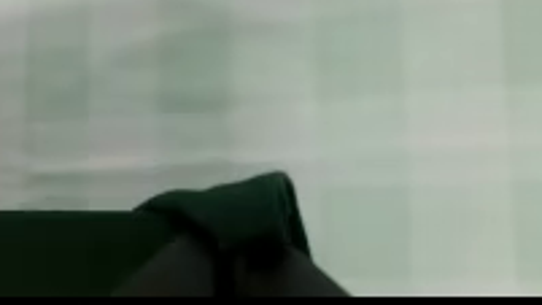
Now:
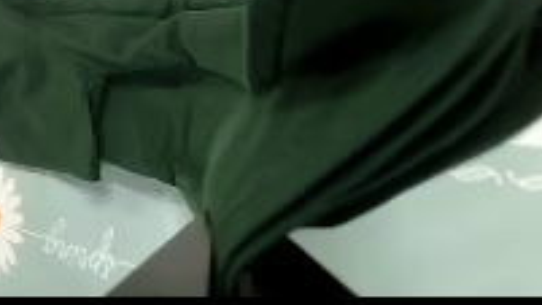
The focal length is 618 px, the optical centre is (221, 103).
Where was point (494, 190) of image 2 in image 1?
out of view
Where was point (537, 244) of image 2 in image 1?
out of view
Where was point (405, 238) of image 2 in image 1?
out of view
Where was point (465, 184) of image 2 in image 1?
out of view
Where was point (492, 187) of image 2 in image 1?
out of view
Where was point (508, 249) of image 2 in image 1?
out of view
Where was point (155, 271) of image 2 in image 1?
on the gripper
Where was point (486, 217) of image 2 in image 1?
out of view
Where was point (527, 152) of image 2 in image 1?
out of view
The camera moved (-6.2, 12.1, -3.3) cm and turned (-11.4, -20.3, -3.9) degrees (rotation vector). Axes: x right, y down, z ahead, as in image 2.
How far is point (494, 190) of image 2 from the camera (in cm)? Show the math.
Same point in image 1: out of view, so can't triangulate
Estimated depth ≈ 33.1 cm
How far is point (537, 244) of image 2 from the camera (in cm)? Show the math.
Same point in image 1: out of view, so can't triangulate
Estimated depth ≈ 32.1 cm
